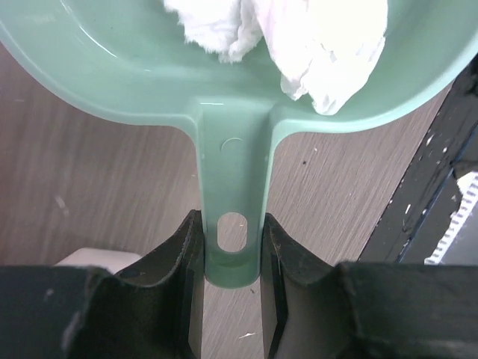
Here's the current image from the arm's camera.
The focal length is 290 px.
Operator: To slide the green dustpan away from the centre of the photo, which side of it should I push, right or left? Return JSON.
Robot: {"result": "right"}
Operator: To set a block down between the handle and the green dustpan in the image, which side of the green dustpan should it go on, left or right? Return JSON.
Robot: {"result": "right"}
